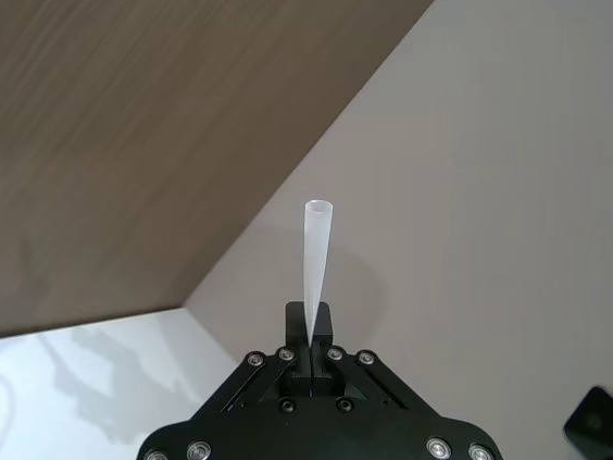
Q1. Estimate the real-world distance between the surface at (233, 98) and the surface at (554, 144). I need it in centimetres.
A1. roughly 38.6 cm

Q2. Given 100 cm, is the surface at (372, 164) nearer the camera than that?
A2. yes

Q3. is the camera less than 30 cm away from the surface at (584, 82)
A3. no

Q4. The surface at (554, 144) and the surface at (233, 98): which is further from the camera?
A4. It would be the surface at (554, 144).

Q5. distance camera the surface at (443, 373)
I need it in centimetres.
A5. That's 56.5 cm.

Q6. What's the distance to the surface at (490, 234) from the camera position (centimetres)?
A6. Close to 54.8 cm.

Q7. Say the depth of the surface at (34, 188). I need it in centimetres.
A7. The surface at (34, 188) sits about 31.6 cm away.

